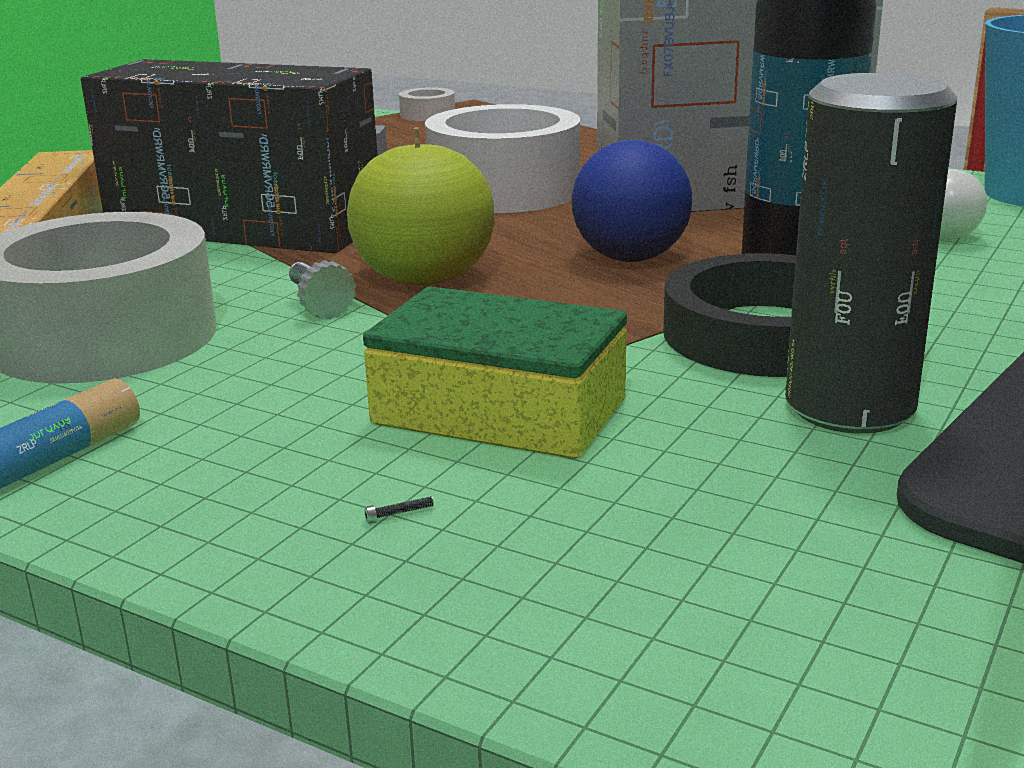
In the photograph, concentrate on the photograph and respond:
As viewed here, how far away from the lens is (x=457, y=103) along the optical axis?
1.087m

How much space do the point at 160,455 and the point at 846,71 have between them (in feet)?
1.243

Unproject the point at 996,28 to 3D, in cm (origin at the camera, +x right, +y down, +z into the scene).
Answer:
(29.4, -21.6, 73.2)

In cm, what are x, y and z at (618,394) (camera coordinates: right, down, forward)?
(4.4, 0.4, 50.3)

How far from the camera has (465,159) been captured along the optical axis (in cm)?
63.2

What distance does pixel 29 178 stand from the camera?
72.3cm

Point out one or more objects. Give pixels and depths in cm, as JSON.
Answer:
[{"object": "box", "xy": [234, 147], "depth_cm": 69.6}]

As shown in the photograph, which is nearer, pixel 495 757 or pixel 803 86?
pixel 495 757

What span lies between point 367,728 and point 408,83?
591.5 centimetres

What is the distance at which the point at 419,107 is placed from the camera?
101.9cm

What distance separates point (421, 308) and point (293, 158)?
0.221 meters

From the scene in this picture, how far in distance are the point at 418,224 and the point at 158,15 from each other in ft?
5.254

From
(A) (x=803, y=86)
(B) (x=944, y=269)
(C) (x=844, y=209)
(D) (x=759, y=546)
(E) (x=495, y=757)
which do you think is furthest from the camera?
(B) (x=944, y=269)

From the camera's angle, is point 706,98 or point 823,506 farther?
point 706,98

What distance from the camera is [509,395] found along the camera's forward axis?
46.6 centimetres

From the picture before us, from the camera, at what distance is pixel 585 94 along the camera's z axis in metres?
5.669

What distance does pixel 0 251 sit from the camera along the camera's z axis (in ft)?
1.864

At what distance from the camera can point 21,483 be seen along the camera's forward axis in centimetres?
46.1
